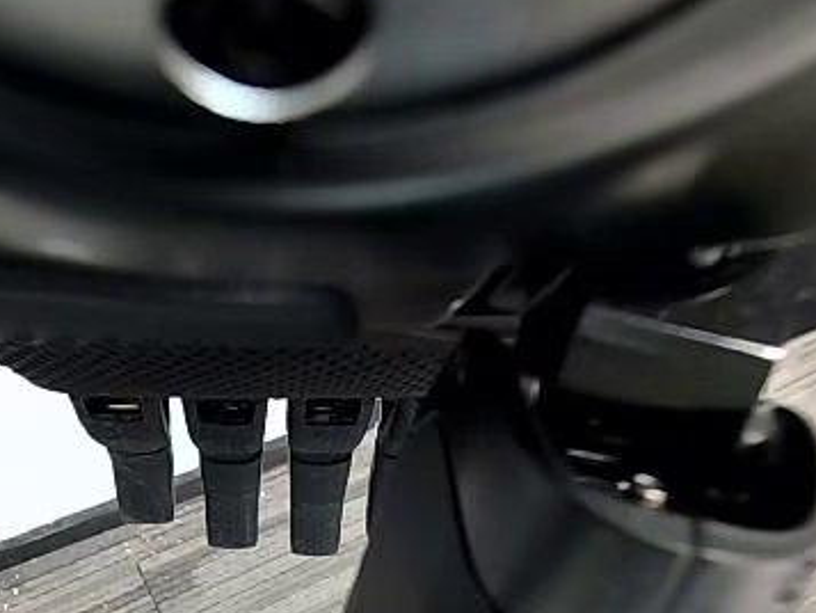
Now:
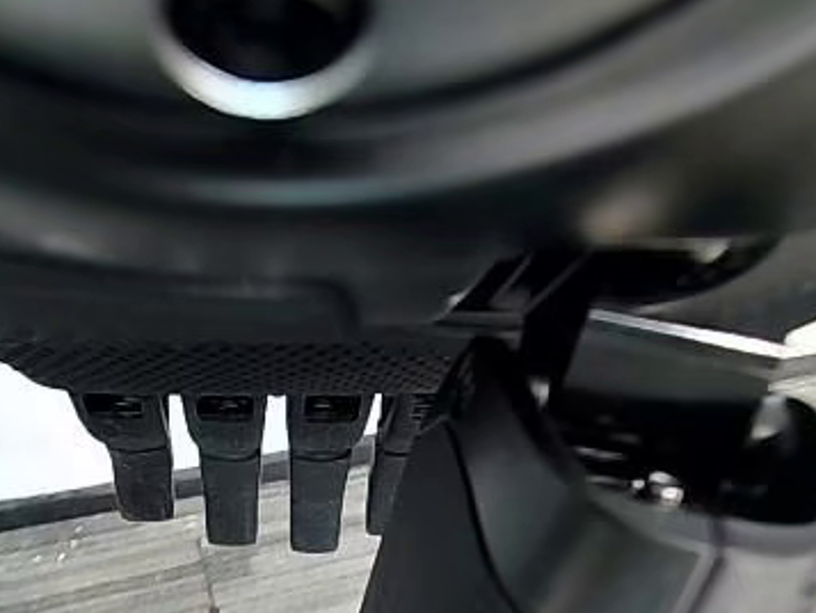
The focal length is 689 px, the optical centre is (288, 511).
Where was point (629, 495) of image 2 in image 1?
on the gripper
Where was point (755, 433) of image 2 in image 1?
on the gripper
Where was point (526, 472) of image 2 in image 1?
on the gripper
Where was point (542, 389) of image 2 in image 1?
on the gripper
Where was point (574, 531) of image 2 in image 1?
on the gripper
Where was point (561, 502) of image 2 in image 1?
on the gripper
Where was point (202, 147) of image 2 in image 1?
on the gripper
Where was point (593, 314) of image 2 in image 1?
on the gripper
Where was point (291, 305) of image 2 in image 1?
on the gripper
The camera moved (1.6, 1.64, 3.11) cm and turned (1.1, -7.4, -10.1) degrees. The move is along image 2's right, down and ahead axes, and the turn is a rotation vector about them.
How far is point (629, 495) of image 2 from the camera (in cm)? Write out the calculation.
Match in image 1: it moves with the camera, so can't triangulate
Estimated depth ≈ 4.8 cm
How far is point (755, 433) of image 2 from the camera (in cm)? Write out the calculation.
Match in image 1: it moves with the camera, so can't triangulate
Estimated depth ≈ 5.5 cm
